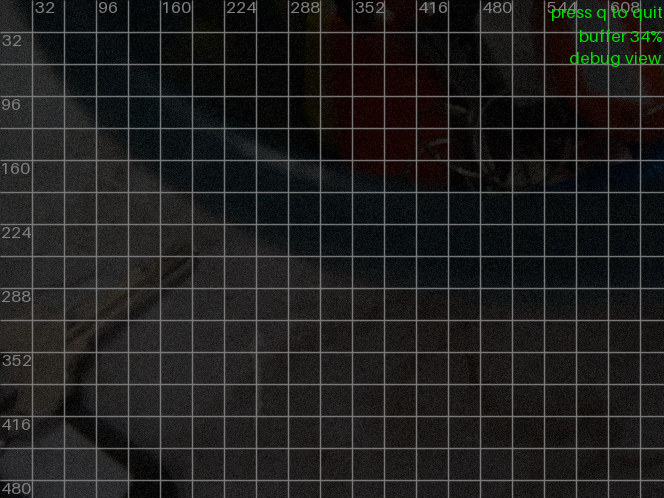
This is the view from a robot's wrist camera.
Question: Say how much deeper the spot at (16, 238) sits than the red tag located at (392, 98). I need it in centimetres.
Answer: 3.2 cm

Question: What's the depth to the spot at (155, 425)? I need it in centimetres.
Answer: 9.8 cm

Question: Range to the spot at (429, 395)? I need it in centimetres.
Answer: 8.3 cm

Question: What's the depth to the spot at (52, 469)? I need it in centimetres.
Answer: 9.9 cm

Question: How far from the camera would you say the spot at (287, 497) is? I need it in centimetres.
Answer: 8.6 cm

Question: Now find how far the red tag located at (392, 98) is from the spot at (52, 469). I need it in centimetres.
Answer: 9.6 cm

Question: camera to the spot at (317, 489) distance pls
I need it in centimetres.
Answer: 8.5 cm

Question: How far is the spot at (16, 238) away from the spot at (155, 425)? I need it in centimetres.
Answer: 5.7 cm

